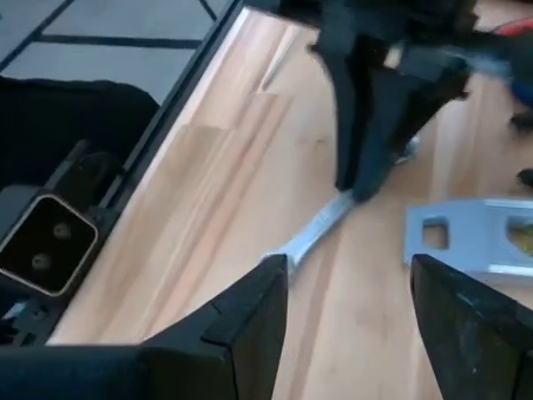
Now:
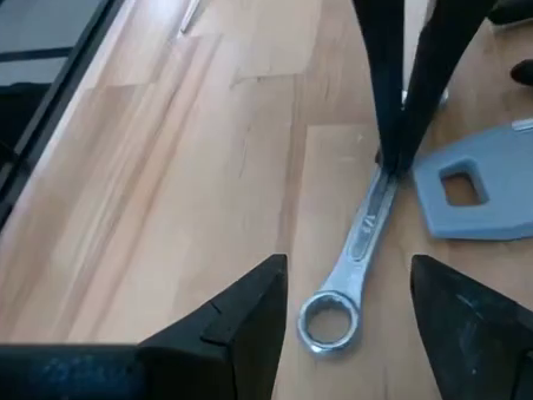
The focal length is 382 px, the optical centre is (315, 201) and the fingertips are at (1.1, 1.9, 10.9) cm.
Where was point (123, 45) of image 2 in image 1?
[213, 90]
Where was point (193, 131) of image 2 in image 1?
[263, 177]
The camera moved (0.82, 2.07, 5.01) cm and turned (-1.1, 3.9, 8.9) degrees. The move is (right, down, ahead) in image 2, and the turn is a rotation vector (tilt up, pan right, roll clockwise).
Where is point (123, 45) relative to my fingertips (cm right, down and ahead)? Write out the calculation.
Match in image 1: (213, 90)
Lens distortion: small
Corrected for the turn = (213, 90) rotated by (1.1, -3.9, -8.9) degrees = (167, 99)
Shift in y = 99 − 45 = 54 px
Pixels from centre = 99 − 201 = -102 px
Depth = (focal length × move down − pixels from centre × move ahead) ÷ shift = (382 × 2.07 − (-102) × 5.01) ÷ 54 = (790.74 − (-511.02)) ÷ 54 = 1301.76 ÷ 54 = 24.1 cm
Right of the camera ≈ -12.3 cm
Down from the camera ≈ -10.0 cm
From the fingertips = (right, down, depth) − fingertips = (-12.3, -10.0, 24.1) − (1.1, 1.9, 10.9) = (-13.4, -11.9, 13.2) cm
Would closing now pinch that exact spot? no
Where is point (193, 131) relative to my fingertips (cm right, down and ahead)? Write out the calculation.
Match in image 1: (263, 177)
Lens distortion: small
Corrected for the turn = (263, 177) rotated by (1.1, -3.9, -8.9) degrees = (233, 180)
Shift in y = 180 − 131 = 49 px
Pixels from centre = 180 − 201 = -21 px
Depth = (focal length × move down − pixels from centre × move ahead) ÷ shift = (382 × 2.07 − (-21) × 5.01) ÷ 49 = (790.74 − (-105.21)) ÷ 49 = 895.95 ÷ 49 = 18.3 cm
Right of the camera = (x − centre x) × depth ÷ focal length = (193 − 315) × 18.3 ÷ 382 = -5.8 cm
Down from the camera = (y − centre y) × depth ÷ focal length = (131 − 201) × 18.3 ÷ 382 = -3.4 cm
From the fingertips = (right, down, depth) − fingertips = (-5.8, -3.4, 18.3) − (1.1, 1.9, 10.9) = (-6.9, -5.3, 7.4) cm
Would closing now pinch that exact spot? no
